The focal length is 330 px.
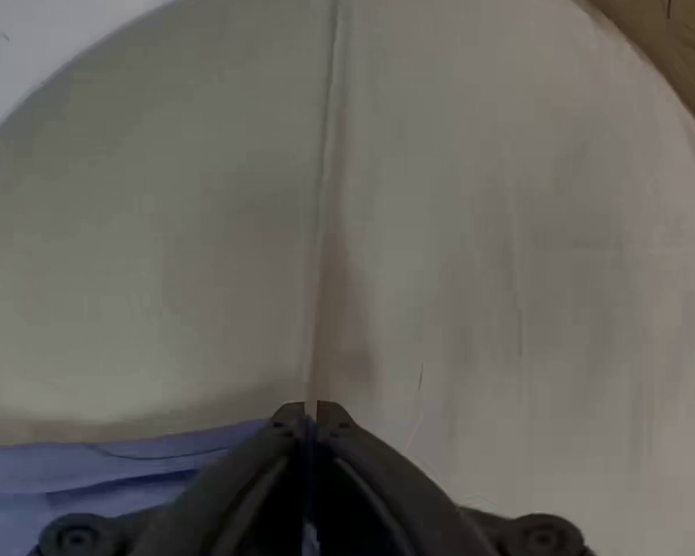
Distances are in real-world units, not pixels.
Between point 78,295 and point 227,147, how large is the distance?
15.7 centimetres

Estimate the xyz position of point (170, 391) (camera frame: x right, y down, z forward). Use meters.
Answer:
(-0.095, 0.063, 0.156)

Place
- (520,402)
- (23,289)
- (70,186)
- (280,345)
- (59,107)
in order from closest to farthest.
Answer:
(520,402) → (280,345) → (23,289) → (70,186) → (59,107)

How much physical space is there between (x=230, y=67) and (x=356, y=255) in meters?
0.222

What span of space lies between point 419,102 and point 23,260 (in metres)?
0.384

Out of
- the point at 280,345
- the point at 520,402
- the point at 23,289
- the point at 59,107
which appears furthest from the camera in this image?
the point at 59,107

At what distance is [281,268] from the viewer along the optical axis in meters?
0.170

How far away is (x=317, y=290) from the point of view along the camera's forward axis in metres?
0.163

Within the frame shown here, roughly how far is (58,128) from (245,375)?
1.463ft

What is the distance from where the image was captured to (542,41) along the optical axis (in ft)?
0.665

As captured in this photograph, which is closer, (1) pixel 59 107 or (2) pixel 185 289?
(2) pixel 185 289

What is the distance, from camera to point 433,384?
140 millimetres

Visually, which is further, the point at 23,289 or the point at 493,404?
the point at 23,289

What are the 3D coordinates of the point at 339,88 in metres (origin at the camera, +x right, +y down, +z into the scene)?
(-0.003, -0.133, 0.208)

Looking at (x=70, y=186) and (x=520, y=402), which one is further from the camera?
(x=70, y=186)

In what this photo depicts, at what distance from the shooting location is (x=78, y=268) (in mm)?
199

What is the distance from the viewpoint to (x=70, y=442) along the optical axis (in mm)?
152

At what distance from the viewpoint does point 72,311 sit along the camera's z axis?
0.186m

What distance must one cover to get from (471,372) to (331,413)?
0.072 m

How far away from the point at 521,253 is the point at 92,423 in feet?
0.889

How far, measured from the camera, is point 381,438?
0.135m

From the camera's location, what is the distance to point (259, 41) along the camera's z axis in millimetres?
253

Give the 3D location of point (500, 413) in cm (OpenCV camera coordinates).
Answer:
(6.9, 6.0, 13.1)
